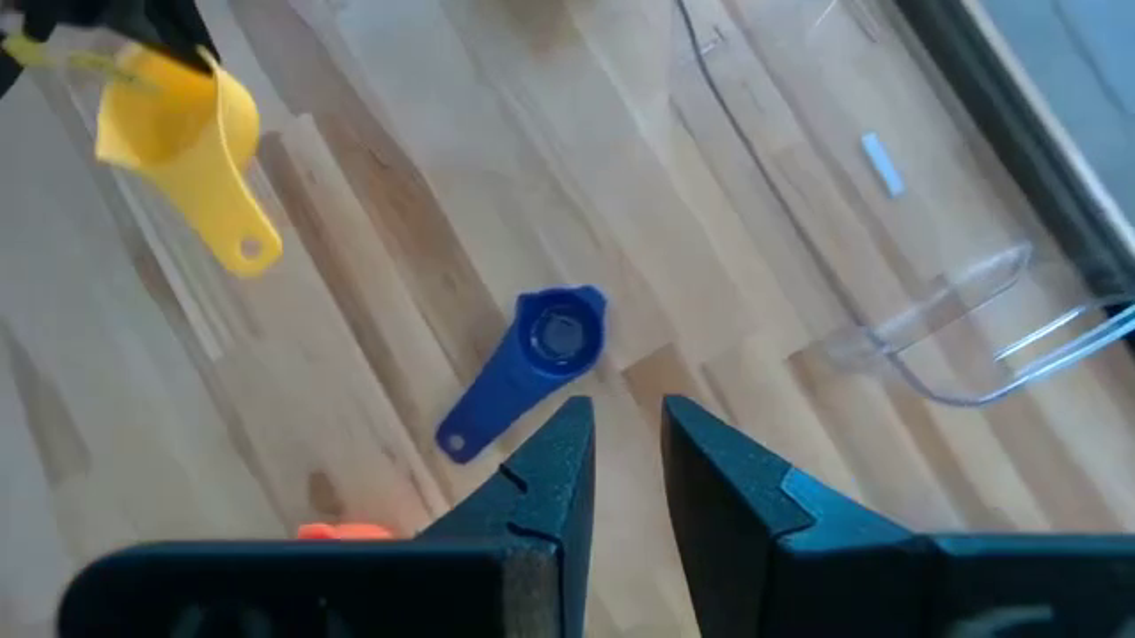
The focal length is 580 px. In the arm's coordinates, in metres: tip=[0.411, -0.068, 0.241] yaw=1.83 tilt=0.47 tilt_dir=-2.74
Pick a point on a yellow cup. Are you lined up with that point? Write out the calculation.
Yellow cup: at (180, 117)
Going straight down, the gripper lands at: (623, 393)
Error right in the picture: about -0.220 m
Error up in the picture: about 0.135 m
Picture right, in the arm's axes = (cos(yaw), sin(yaw)) = (cos(1.83), sin(1.83)) = (-0.256, 0.967)
Picture up, in the arm's axes = (-sin(yaw), cos(yaw)) = (-0.967, -0.256)
Move = error right * picture right + error up * picture up = -0.220 * (-0.256, 0.967) + 0.135 * (-0.967, -0.256) = (-0.074, -0.247) m
Goal = tip + move = (0.411, -0.068) + (-0.074, -0.247) = (0.337, -0.315) m
Length of the move = sqrt((-0.074)^2 + (-0.247)^2) = 0.258 m
Lined up (within 0.02 m)? 0.258 >= 0.02, so no
